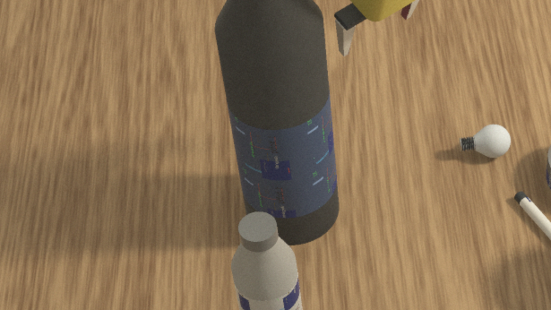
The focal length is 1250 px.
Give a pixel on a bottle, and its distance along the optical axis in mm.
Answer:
(268,290), 989 mm

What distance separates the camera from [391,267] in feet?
3.684

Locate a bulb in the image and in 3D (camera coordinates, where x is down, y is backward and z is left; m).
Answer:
(487, 142), at (-0.012, -1.179, -0.200)

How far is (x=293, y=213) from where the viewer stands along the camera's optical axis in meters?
1.116

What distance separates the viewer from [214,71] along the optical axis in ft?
4.318

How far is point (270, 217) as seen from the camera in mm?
975

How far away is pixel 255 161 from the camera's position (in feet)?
3.526

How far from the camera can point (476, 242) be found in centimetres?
113.3

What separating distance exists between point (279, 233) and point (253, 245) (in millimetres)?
175

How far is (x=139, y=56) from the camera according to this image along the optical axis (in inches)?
52.83

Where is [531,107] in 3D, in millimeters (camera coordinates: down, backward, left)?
(-47, -1239, -254)

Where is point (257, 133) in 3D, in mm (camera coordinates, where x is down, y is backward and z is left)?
(-18, -1044, 15)

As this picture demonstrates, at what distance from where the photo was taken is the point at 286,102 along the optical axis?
1014 mm
